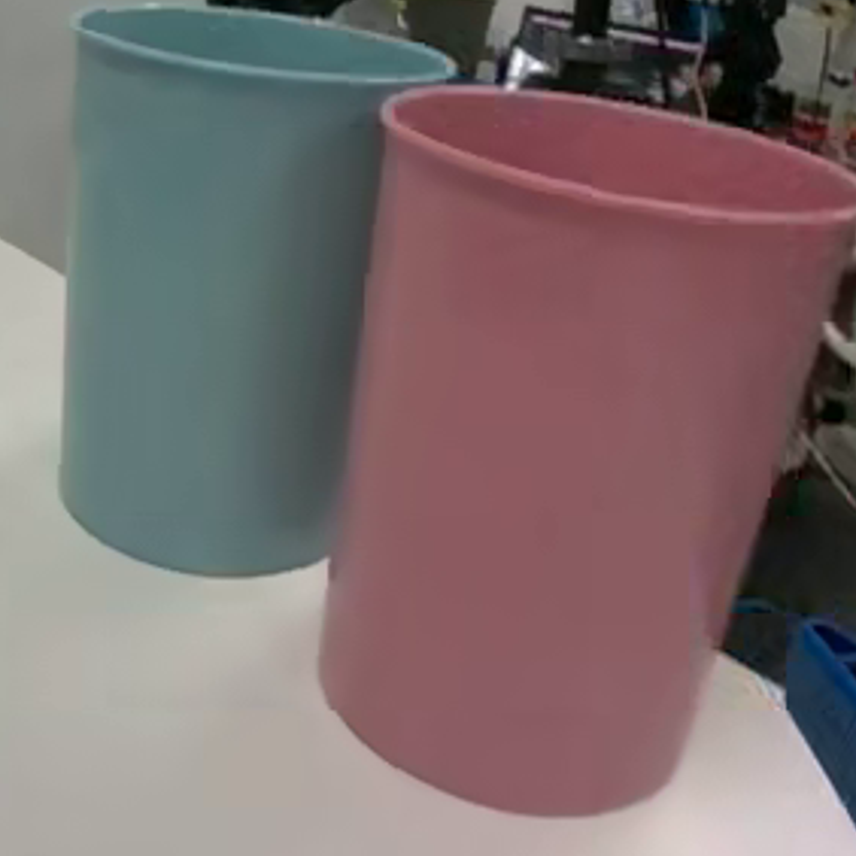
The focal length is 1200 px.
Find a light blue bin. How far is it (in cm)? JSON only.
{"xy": [226, 210], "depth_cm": 45.6}
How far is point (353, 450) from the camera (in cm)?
43.0
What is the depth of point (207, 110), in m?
0.44
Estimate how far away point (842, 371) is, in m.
2.29
